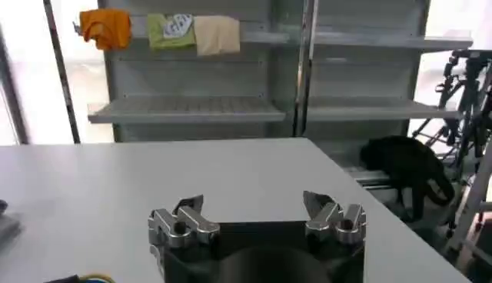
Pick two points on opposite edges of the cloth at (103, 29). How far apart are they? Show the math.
True size ≈ 18.5 cm
Edge pixels: (81, 29), (130, 29)
Apparent size = 130 − 81 = 49 px
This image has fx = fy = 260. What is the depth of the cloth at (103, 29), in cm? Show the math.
Distance from the camera = focal length × true size / apparent size = 260 × 18.5 / 49 = 98.2 cm
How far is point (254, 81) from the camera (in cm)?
153.6
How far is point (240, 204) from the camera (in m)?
0.408
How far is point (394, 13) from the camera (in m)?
1.529
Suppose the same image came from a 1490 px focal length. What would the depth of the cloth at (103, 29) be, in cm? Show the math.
Distance from the camera = focal length × true size / apparent size = 1490 × 18.5 / 49 = 562.6 cm
